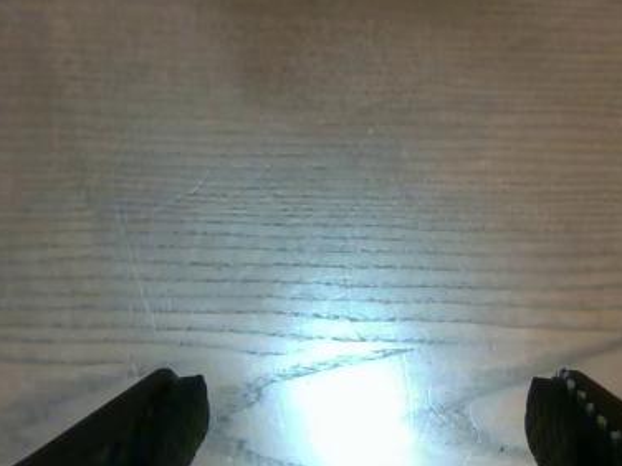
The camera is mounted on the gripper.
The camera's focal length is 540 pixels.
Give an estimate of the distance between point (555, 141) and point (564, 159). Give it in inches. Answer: About 0.4in, straight-line.
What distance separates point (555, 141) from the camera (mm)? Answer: Maybe 214mm.
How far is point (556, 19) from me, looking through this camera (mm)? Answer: About 199mm from the camera.
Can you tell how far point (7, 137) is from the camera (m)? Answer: It's 0.210m away.
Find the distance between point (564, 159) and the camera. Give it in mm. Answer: That's 216mm.
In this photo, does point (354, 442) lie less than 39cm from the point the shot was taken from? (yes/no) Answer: yes
